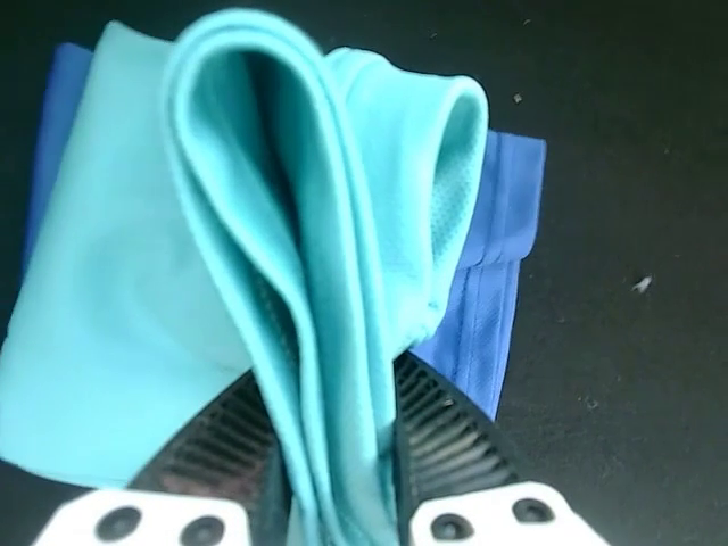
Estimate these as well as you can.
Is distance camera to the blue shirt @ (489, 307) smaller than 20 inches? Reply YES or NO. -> YES
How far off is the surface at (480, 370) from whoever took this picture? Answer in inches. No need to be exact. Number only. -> 9
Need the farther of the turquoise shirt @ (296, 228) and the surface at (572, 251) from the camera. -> surface at (572, 251)
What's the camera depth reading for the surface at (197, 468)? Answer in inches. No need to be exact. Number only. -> 3
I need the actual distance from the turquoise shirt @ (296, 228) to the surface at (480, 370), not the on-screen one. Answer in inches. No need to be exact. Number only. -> 6
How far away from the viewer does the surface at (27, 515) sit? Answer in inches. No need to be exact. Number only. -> 8
